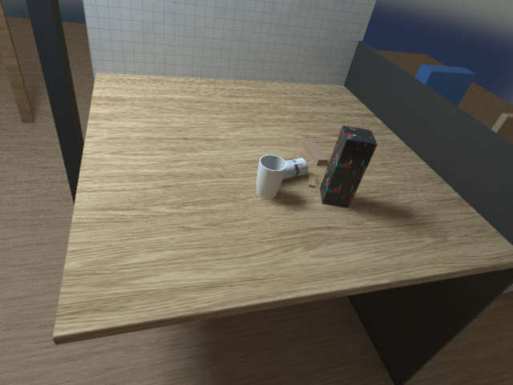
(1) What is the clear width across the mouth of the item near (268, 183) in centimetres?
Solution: 7.0
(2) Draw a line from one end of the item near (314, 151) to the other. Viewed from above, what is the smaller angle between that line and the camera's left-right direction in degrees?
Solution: 73
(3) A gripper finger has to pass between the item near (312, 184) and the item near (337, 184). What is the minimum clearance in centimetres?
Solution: 1.6
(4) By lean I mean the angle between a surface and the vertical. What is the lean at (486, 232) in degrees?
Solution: 90
